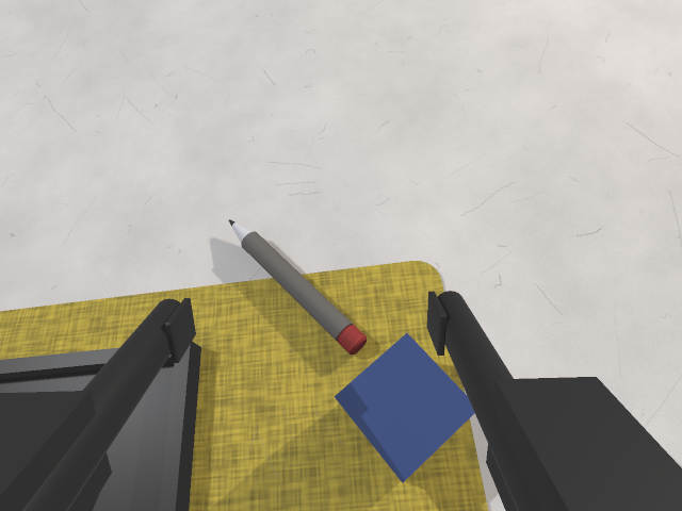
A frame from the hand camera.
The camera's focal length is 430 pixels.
<question>Of the block at (405,406) and the pen at (302,290), which sits deeper in the scene?</question>
<answer>the pen</answer>
<question>Measure the straight-line distance from the block at (405,406) to the pen at (302,290).</question>
<answer>about 3.0 inches</answer>
<question>How far off is the point at (321,221) from whoever took this picture?</question>
<answer>about 9.3 inches</answer>
<question>Distance of the point at (102,202) from the lens?</question>
<answer>about 10.2 inches</answer>
<question>how far away is the point at (679,424) from the point at (330,165)</question>
<answer>about 7.9 inches</answer>
